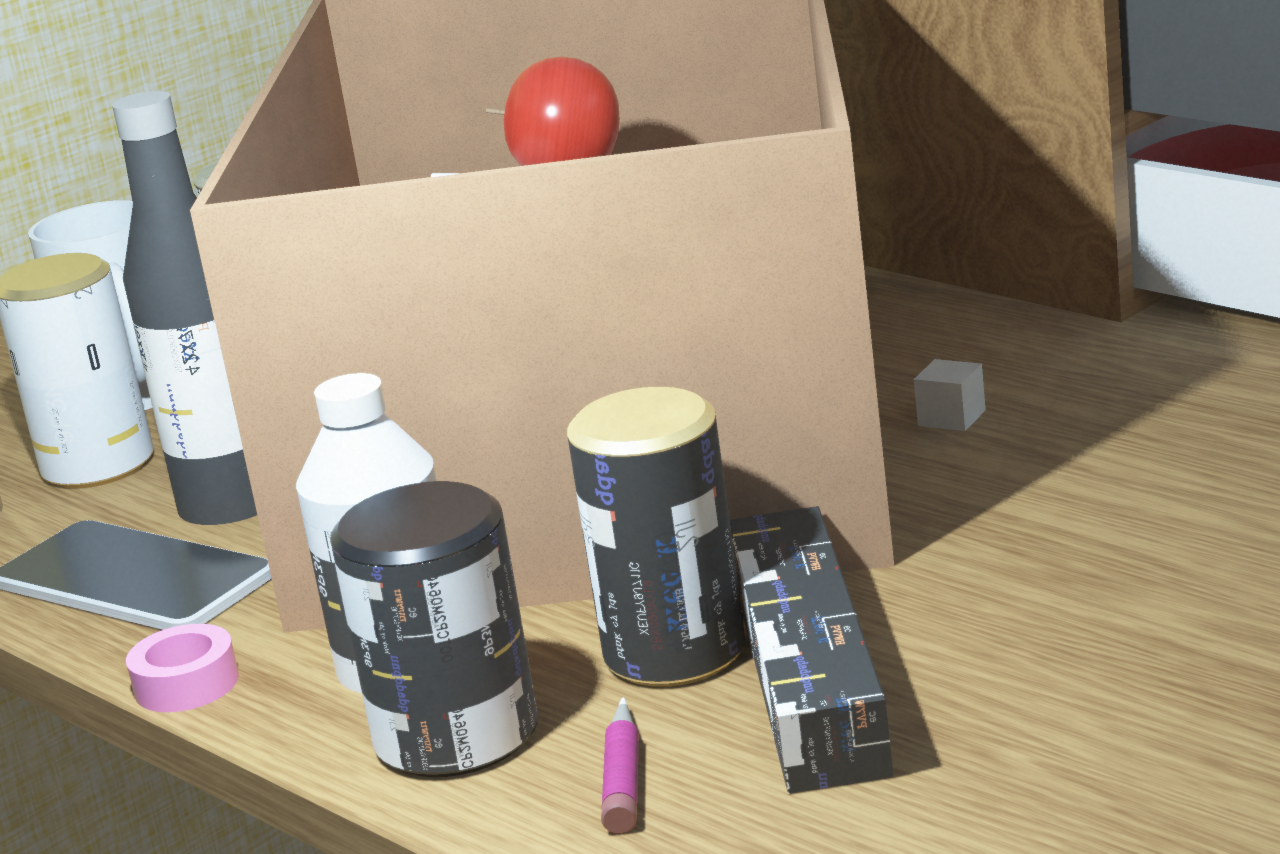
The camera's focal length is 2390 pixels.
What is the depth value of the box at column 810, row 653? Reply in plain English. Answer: Approximately 100.9 cm.
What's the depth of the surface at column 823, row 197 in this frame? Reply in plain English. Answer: It's about 107.7 cm away.
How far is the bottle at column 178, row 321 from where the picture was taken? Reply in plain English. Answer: I'd say 125.1 cm.
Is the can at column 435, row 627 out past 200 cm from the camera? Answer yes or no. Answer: no
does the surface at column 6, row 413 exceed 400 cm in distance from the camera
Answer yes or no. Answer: no
